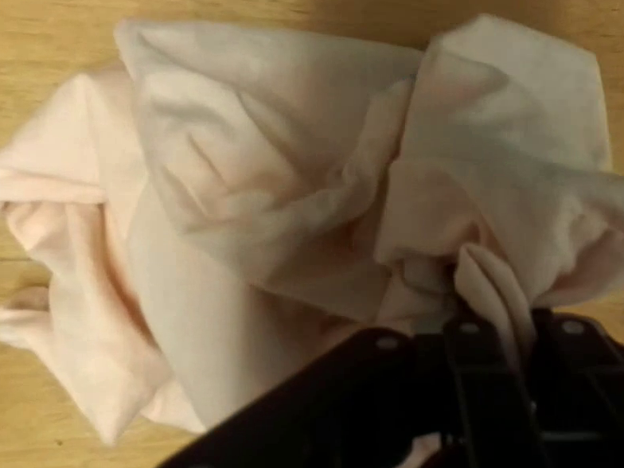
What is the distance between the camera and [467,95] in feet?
0.530

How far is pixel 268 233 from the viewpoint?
0.176 m

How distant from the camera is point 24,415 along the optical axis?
0.261 m

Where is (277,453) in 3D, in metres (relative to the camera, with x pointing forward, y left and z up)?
(0.092, 0.005, -0.034)

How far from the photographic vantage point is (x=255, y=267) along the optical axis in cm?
17.5

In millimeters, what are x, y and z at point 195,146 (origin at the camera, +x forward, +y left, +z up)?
(186, 35, 27)

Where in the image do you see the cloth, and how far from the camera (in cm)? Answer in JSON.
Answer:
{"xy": [252, 156], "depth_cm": 18.5}

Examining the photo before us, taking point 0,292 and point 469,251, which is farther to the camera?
point 0,292

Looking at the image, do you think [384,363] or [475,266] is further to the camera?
[475,266]

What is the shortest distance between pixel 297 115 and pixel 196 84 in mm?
32

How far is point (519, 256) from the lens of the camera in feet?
0.454

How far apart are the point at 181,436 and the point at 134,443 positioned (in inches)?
0.77

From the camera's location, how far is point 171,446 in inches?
10.51

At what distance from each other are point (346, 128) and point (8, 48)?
13.5 cm

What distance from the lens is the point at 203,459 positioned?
0.298ft

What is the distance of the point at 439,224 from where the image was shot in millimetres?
151

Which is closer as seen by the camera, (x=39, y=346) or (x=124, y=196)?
(x=124, y=196)

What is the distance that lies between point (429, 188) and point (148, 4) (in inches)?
5.65
